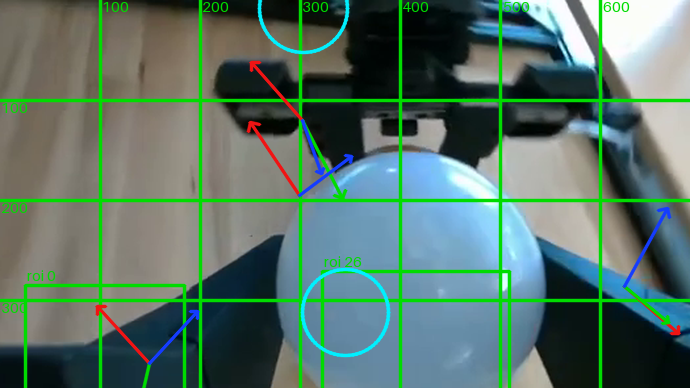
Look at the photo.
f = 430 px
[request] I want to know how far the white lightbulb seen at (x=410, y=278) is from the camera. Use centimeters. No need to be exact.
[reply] 8 centimeters
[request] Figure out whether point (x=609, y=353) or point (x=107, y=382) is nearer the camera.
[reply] point (x=107, y=382)
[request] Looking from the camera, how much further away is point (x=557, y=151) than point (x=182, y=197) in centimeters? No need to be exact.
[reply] 14 centimeters
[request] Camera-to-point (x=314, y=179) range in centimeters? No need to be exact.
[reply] 42 centimeters
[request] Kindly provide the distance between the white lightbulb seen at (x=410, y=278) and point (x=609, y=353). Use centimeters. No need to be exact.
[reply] 3 centimeters
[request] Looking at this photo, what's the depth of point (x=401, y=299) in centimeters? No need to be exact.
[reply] 8 centimeters
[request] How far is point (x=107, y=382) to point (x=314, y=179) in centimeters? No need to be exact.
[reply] 37 centimeters
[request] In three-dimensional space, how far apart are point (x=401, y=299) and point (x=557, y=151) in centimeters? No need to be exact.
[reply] 51 centimeters
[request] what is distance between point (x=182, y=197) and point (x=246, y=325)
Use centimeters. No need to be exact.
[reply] 33 centimeters
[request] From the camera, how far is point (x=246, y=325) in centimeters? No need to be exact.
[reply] 8 centimeters
